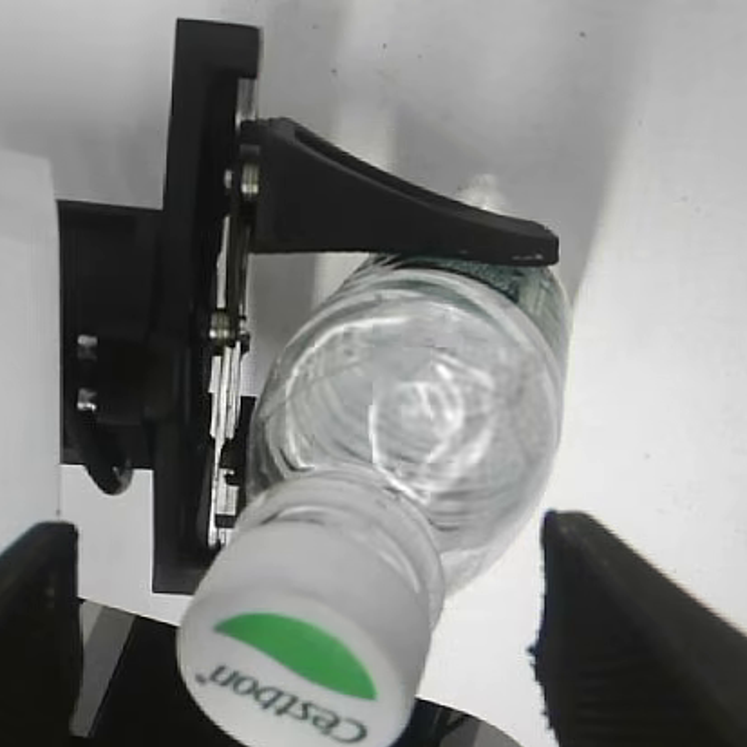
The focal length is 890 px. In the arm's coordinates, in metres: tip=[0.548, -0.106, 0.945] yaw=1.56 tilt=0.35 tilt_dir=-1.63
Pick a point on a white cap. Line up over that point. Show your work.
White cap: at (304, 633)
Where the gripper would land: (310, 586)
Offset right in the picture ≈ 0.002 m
Offset up in the picture ≈ -0.001 m
Picture right, in the arm's axes = (cos(yaw), sin(yaw)) = (cos(1.56), sin(1.56)) = (0.011, 1.000)
Picture up, in the arm's axes = (-sin(yaw), cos(yaw)) = (-1.000, 0.011)
Move = offset right × picture right + offset up × picture up = 0.002 × (0.011, 1.000) + (-0.001) × (-1.000, 0.011) = (0.001, 0.002) m
Goal = tip + move = (0.548, -0.106) + (0.001, 0.002) = (0.549, -0.104) m
Length of the move = √(0.001² + 0.002²) = 0.002 m
Lined up before moving (within 0.02 m)? 0.002 < 0.02, so yes
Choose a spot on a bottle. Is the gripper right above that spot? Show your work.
Bottle: at (406, 425)
Where the gripper would land: (310, 586)
Offset right in the picture ≈ 0.003 m
Offset up in the picture ≈ 0.005 m
Picture right, in the arm's axes = (cos(yaw), sin(yaw)) = (cos(1.56), sin(1.56)) = (0.011, 1.000)
Picture up, in the arm's axes = (-sin(yaw), cos(yaw)) = (-1.000, 0.011)
Move = offset right × picture right + offset up × picture up = 0.003 × (0.011, 1.000) + 0.005 × (-1.000, 0.011) = (-0.005, 0.003) m
Goal = tip + move = (0.548, -0.106) + (-0.005, 0.003) = (0.543, -0.103) m
Length of the move = √((-0.005)² + 0.003²) = 0.006 m
Lined up (within 0.02 m)? 0.006 < 0.02, so yes
